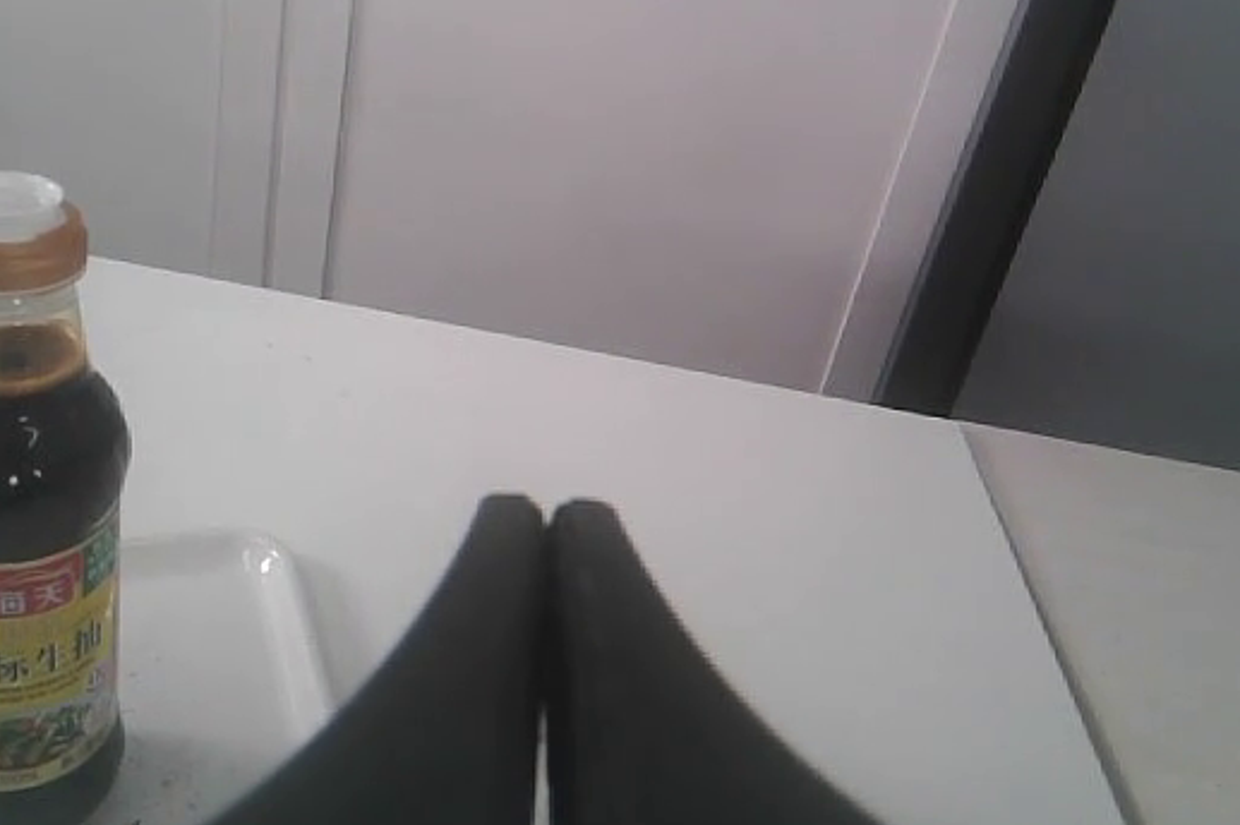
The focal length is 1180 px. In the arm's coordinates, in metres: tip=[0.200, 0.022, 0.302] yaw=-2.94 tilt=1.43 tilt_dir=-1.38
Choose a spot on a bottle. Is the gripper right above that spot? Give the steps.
Bottle: at (13, 548)
Where the gripper would land: below the image
Gap right in the image: about -0.137 m
Gap up in the image: about 0.181 m
Image right, in the arm's axes = (cos(yaw), sin(yaw)) = (cos(-2.94), sin(-2.94)) = (-0.980, -0.200)
Image up, in the arm's axes = (-sin(yaw), cos(yaw)) = (0.200, -0.980)
Move = gap right * image right + gap up * image up = -0.137 * (-0.980, -0.200) + 0.181 * (0.200, -0.980) = (0.170, -0.150) m
Goal = tip + move = (0.200, 0.022) + (0.170, -0.150) = (0.370, -0.128) m
Length of the move = sqrt(0.170^2 + (-0.150)^2) = 0.227 m
Lined up (within 0.02 m)? 0.227 >= 0.02, so no
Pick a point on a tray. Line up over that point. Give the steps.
Tray: at (226, 648)
Where the gripper would land: below the image
Gap right in the image: about -0.097 m
Gap up in the image: about 0.278 m
Image right, in the arm's axes = (cos(yaw), sin(yaw)) = (cos(-2.94), sin(-2.94)) = (-0.980, -0.200)
Image up, in the arm's axes = (-sin(yaw), cos(yaw)) = (0.200, -0.980)
Move = gap right * image right + gap up * image up = -0.097 * (-0.980, -0.200) + 0.278 * (0.200, -0.980) = (0.151, -0.253) m
Goal = tip + move = (0.200, 0.022) + (0.151, -0.253) = (0.351, -0.231) m
Length of the move = sqrt(0.151^2 + (-0.253)^2) = 0.295 m
Lined up before moving (within 0.02 m)? 0.295 >= 0.02, so no
